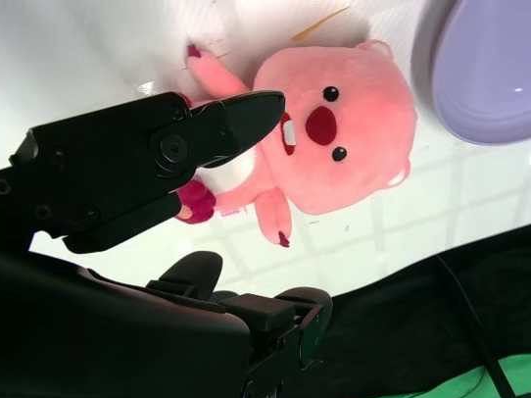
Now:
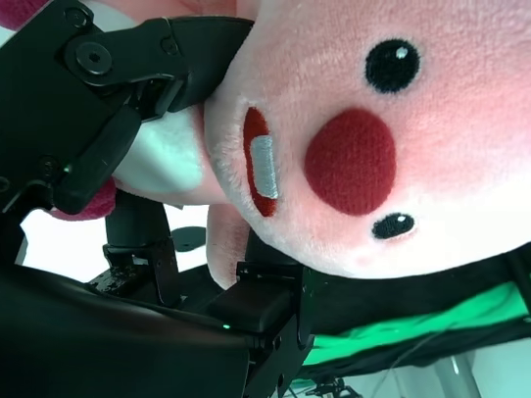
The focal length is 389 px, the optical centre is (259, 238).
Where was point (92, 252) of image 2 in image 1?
hidden
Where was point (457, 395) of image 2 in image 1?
out of view
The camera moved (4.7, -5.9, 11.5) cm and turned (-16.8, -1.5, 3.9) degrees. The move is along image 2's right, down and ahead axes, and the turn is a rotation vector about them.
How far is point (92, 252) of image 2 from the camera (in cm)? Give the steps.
Same point in image 1: hidden, so can't triangulate
Estimated depth: about 42.2 cm
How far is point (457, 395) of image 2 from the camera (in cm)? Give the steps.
Same point in image 1: out of view, so can't triangulate
Estimated depth: about 126.7 cm
